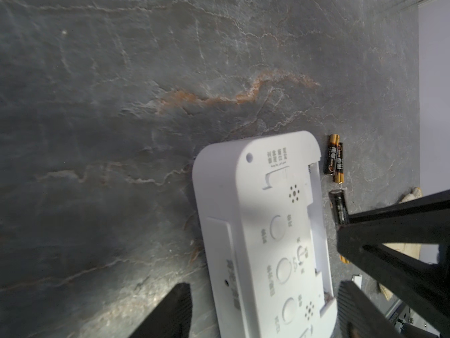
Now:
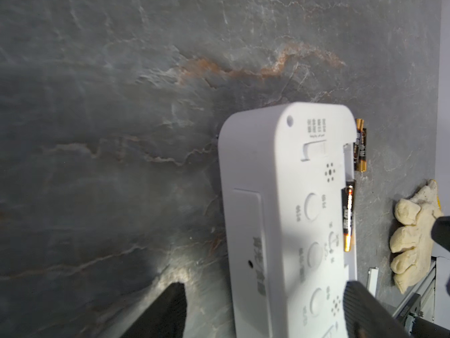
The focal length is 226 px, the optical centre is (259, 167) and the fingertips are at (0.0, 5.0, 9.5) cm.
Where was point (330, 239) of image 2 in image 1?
[298, 253]
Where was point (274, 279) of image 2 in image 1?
[246, 295]
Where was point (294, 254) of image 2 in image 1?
[263, 271]
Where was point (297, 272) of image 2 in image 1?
[267, 287]
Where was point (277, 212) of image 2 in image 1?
[243, 238]
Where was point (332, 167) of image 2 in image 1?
[296, 188]
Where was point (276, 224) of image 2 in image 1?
[244, 248]
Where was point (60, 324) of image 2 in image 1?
[48, 330]
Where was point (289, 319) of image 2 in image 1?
[262, 329]
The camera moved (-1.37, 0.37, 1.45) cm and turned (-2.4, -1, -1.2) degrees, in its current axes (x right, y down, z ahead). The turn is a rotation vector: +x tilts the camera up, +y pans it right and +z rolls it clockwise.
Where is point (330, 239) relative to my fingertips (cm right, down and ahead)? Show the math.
Match in image 1: (298, 253)
Lens distortion: small
Without the rotation = (298, 253) rotated by (2.4, 1, 1.2) degrees = (300, 243)
Parallax in x = 300 − 330 = -30 px
Pixels from centre = 300 − 259 = 41 px
Depth = (focal length × move right − pixels from centre × move ahead) ÷ parallax = (226 × (-1.37) − 41 × 1.45) ÷ (-30) = (-309.62 − 59.45) ÷ (-30) = -369.07 ÷ (-30) = 12.3 cm
Right of the camera ≈ 3.8 cm
Down from the camera ≈ 3.7 cm
Offset = (right, down, depth) − fingertips = (3.8, 3.7, 12.3) − (0.0, 5.0, 9.5) = (3.8, -1.3, 2.8) cm
Between the fingers? no
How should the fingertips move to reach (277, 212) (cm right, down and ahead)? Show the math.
Match in image 1: (243, 238)
Lens distortion: small
Without the rotation = (243, 238) rotated by (2.4, 1, 1.2) degrees = (246, 227)
Parallax in x = 246 − 277 = -31 px
Pixels from centre = 246 − 259 = -13 px
Depth = (focal length × move right − pixels from centre × move ahead) ÷ parallax = (226 × (-1.37) − (-13) × 1.45) ÷ (-31) = (-309.62 − (-18.85)) ÷ (-31) = -290.77 ÷ (-31) = 9.4 cm
Right of the camera ≈ 0.7 cm
Down from the camera ≈ 1.7 cm
Offset = (right, down, depth) − fingertips = (0.7, 1.7, 9.4) − (0.0, 5.0, 9.5) = (0.7, -3.3, -0.1) cm
Between the fingers? no
